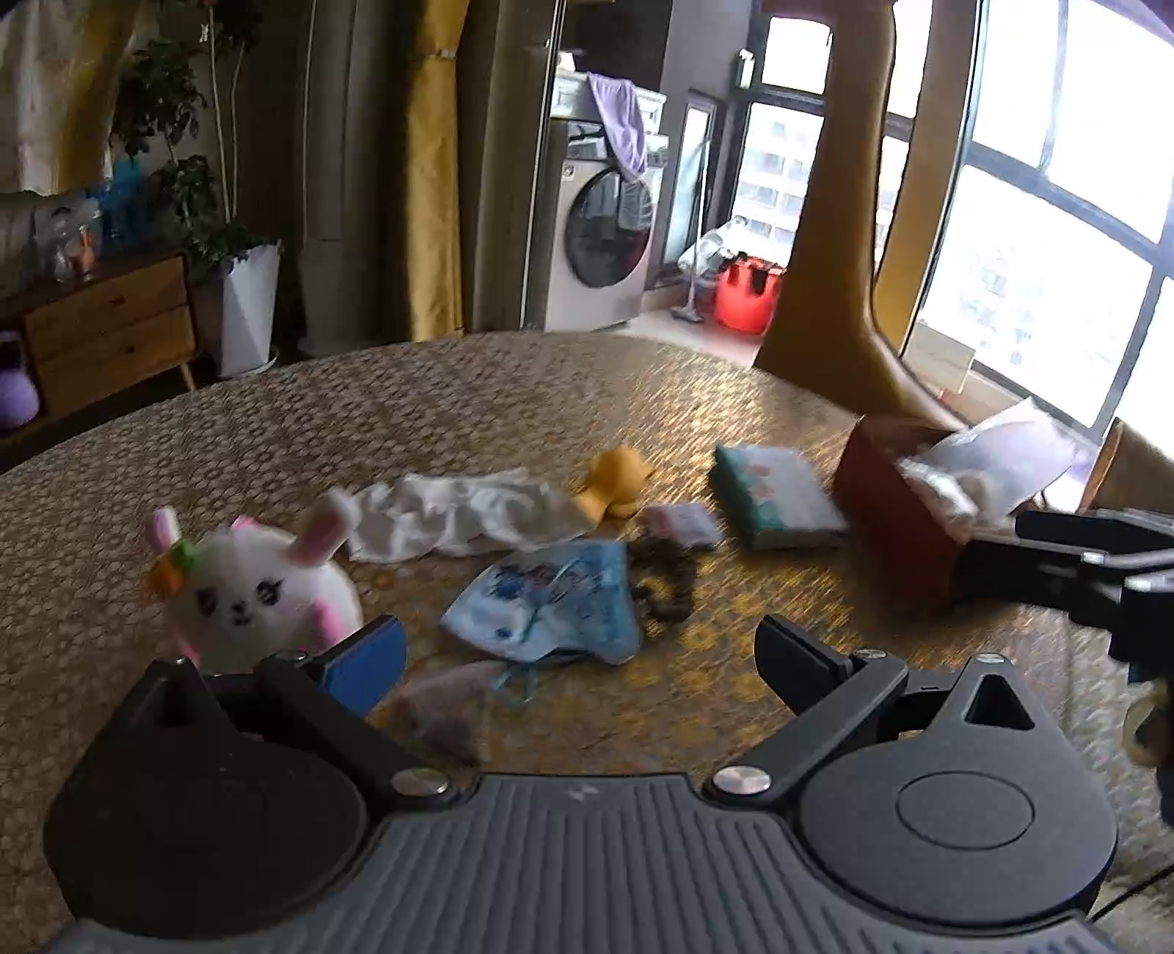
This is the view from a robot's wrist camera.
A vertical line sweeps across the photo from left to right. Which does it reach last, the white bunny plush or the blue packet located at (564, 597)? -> The blue packet.
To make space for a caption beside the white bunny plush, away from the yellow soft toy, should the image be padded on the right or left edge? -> Left.
